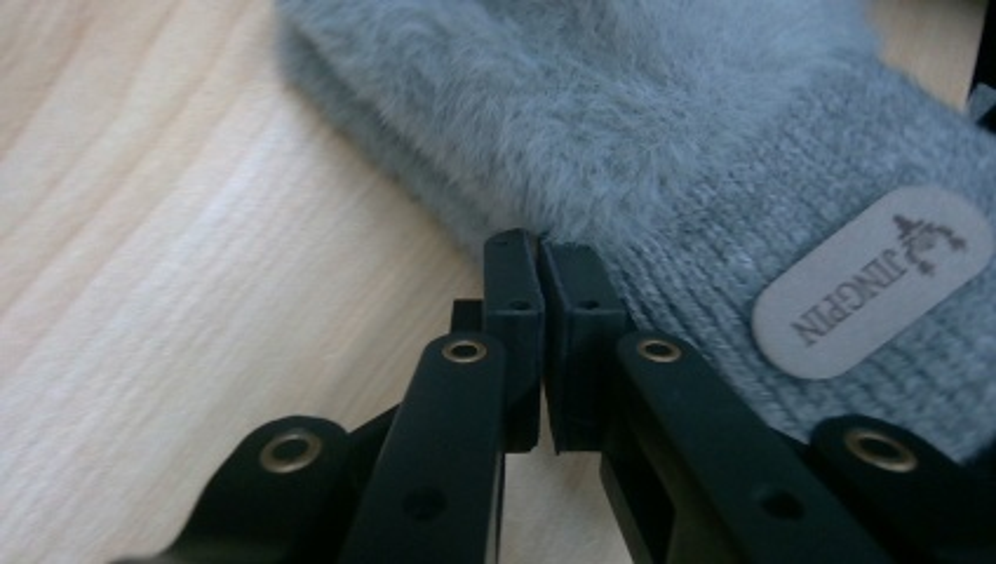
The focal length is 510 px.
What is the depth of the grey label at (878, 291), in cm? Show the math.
True span ≈ 2.2 cm
Edge pixels: (835, 233), (906, 327)
Span in the image = √((906 - 835)² + (327 - 233)²) = 118 px
Depth = focal length · true span / span in the image = 510 · 2.2 / 118 = 9.5 cm
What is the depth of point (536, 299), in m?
0.086
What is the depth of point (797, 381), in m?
0.099
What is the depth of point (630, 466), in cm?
7.6
